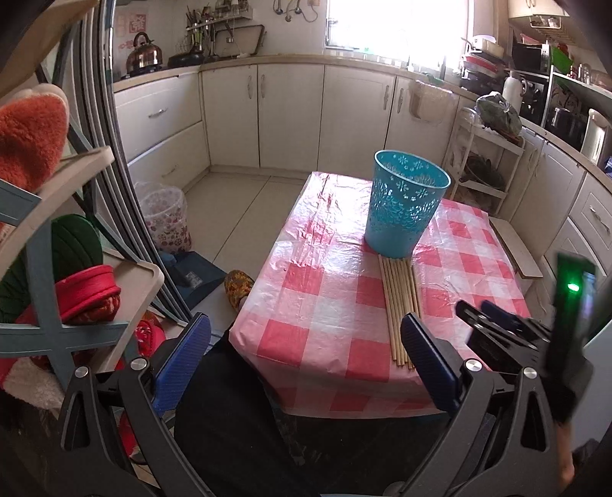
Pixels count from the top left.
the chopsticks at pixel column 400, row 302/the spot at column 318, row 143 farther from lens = spot at column 318, row 143
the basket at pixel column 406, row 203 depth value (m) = 0.318
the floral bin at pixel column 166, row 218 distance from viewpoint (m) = 0.798
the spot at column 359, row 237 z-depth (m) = 0.442
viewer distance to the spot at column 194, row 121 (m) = 1.175
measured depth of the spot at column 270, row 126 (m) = 1.248
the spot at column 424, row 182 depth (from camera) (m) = 0.381
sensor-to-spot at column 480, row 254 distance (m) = 0.423
